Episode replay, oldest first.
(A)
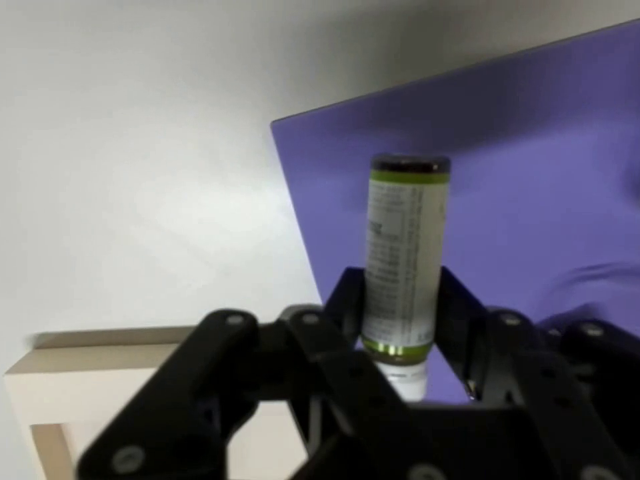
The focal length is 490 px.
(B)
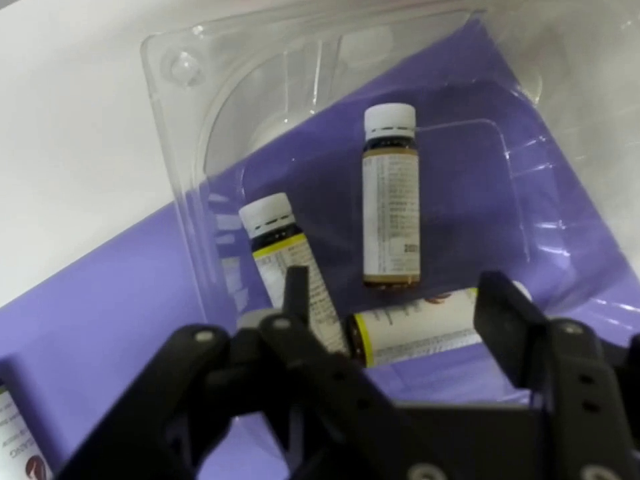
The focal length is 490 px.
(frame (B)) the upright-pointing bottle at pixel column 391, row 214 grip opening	0.9 inches
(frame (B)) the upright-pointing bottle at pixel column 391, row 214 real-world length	3.1 inches
